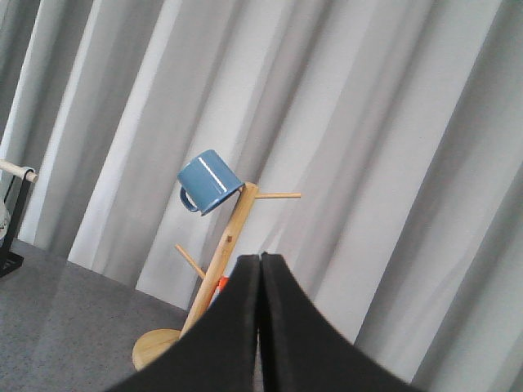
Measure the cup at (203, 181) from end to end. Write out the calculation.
Real size ≈ 6.8 cm
Opposite edges: (188, 164), (221, 202)
Size in the image = √((221 − 188)² + (202 − 164)²) = 50 px
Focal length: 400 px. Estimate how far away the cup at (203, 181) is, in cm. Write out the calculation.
Depth = focal length × real size ÷ size in the image = 400 × 6.8 ÷ 50 = 54.4 cm
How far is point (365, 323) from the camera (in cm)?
75.1
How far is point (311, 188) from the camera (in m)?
0.699
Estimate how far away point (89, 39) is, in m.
0.665
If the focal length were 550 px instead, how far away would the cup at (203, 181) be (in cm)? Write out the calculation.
Depth = focal length × real size ÷ size in the image = 550 × 6.8 ÷ 50 = 74.8 cm
